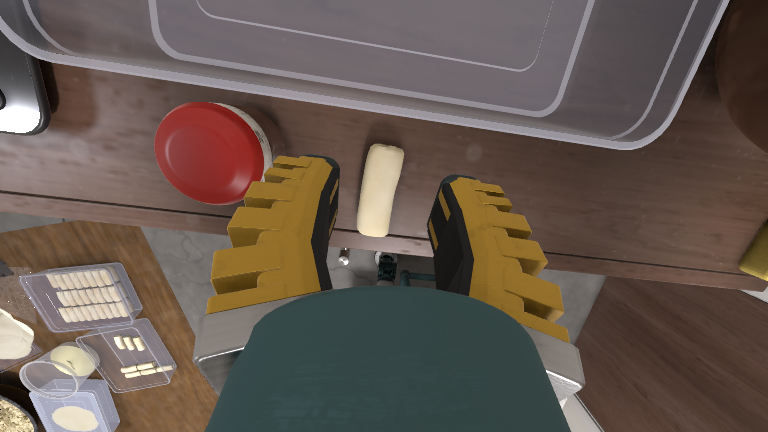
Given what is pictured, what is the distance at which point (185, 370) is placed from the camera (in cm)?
131.0

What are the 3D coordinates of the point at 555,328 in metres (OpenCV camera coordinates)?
(0.041, 0.027, 0.065)

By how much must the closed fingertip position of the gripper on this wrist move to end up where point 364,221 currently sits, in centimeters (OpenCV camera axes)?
(-1.7, 0.7, 9.8)

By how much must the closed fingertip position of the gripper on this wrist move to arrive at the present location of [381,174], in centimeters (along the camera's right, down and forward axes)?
(-0.3, -2.8, 8.6)

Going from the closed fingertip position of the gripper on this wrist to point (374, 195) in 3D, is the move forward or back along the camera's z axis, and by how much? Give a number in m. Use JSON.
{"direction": "forward", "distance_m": 0.090}

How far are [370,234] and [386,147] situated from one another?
0.070m

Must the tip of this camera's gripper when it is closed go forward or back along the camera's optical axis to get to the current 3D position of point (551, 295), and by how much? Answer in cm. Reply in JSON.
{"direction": "back", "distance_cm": 4.6}

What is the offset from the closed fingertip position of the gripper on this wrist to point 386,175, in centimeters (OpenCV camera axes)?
(0.1, -2.7, 8.6)

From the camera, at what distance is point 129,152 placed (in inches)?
8.33

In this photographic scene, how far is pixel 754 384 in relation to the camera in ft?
2.484

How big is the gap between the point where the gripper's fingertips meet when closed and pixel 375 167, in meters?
0.090

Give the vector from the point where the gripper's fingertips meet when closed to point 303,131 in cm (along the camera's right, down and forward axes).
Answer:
(-6.4, -6.3, 9.4)

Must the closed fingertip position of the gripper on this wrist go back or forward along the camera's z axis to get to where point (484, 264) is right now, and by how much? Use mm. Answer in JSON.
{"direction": "back", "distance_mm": 39}

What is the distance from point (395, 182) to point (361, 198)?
29 millimetres

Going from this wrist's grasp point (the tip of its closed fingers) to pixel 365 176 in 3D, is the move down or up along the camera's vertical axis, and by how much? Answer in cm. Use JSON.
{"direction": "up", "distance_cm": 2.7}

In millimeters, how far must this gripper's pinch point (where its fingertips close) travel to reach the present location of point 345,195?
119

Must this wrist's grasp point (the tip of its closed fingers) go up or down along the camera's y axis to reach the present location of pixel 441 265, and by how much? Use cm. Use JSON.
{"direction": "down", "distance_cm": 2.2}

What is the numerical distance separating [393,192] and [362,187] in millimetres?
24

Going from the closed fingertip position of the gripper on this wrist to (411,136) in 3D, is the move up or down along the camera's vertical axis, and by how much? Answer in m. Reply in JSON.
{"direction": "up", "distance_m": 0.061}

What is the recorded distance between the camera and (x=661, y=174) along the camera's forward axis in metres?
0.239
